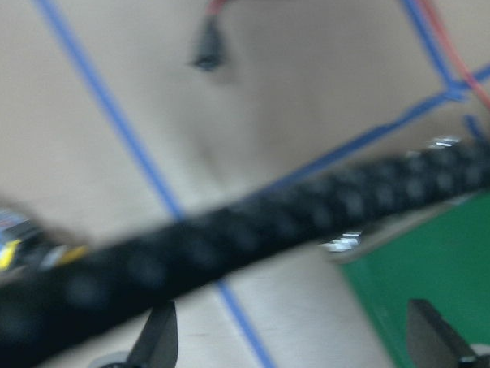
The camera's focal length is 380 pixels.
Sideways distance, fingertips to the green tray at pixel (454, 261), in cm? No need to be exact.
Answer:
right: 11 centimeters
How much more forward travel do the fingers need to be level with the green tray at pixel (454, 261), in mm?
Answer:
74 millimeters
